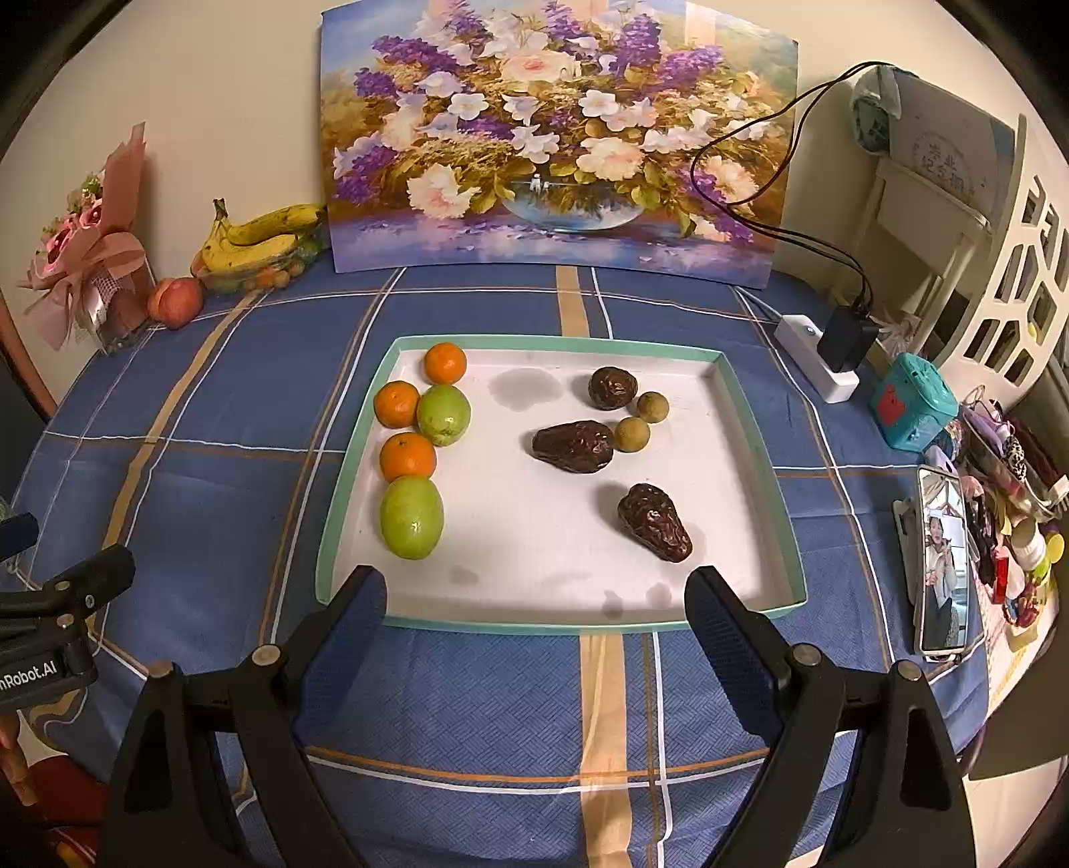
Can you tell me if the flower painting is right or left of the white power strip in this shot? left
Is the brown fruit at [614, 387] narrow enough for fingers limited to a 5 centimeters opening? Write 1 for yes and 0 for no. 1
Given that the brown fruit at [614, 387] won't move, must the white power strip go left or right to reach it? left
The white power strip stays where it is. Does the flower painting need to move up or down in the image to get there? down
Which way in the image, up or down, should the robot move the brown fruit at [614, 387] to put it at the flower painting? up
